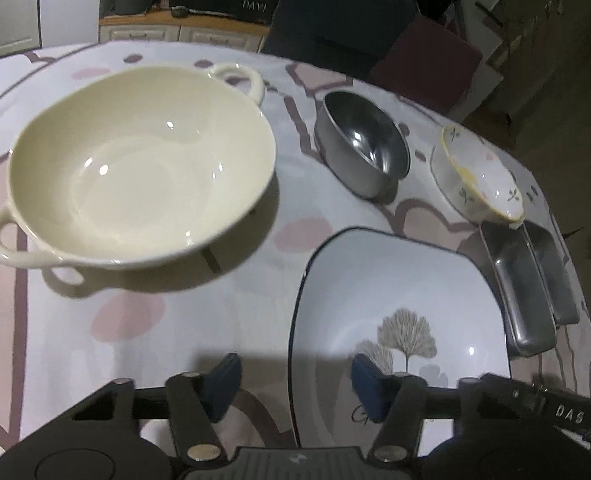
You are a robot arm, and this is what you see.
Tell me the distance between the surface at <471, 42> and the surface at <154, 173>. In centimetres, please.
approximately 220.9 centimetres
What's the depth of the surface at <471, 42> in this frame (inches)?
approximately 60.2 inches
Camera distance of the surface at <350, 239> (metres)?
approximately 0.177 metres
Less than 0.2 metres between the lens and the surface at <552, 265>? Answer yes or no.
no
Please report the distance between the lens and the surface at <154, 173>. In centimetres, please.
approximately 22.5 centimetres
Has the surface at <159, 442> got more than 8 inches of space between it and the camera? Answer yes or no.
no
